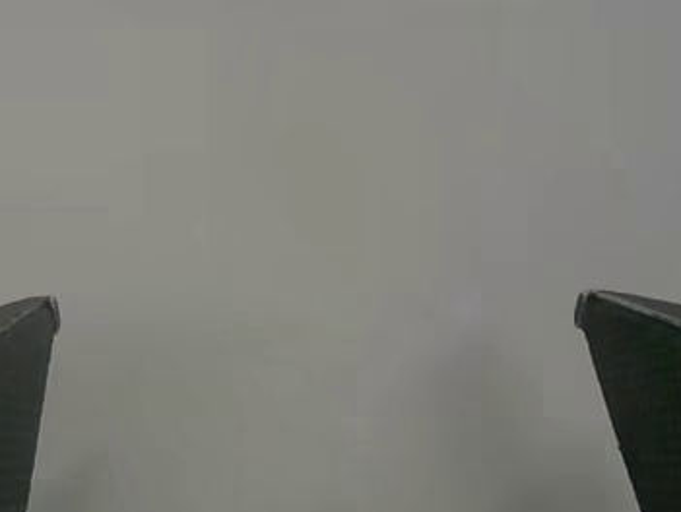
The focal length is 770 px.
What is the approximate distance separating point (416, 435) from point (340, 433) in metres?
0.011

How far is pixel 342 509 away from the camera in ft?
0.367

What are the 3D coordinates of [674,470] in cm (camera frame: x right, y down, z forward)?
(3.5, 2.3, 8.6)

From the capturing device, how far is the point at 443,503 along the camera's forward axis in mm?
111

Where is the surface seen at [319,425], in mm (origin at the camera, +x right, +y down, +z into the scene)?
(-3, 26, 119)

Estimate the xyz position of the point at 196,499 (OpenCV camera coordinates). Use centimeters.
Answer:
(-2.1, 3.5, 10.8)

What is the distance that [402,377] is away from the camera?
12.4 cm

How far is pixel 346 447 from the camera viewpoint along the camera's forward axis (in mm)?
118

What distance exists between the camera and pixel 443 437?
11.7 centimetres

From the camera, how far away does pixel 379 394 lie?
122 millimetres

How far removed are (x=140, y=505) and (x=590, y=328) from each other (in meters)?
0.065

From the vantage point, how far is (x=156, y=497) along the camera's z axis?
0.349ft

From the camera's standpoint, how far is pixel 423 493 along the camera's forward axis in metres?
0.112

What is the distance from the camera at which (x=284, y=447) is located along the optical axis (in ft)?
0.380
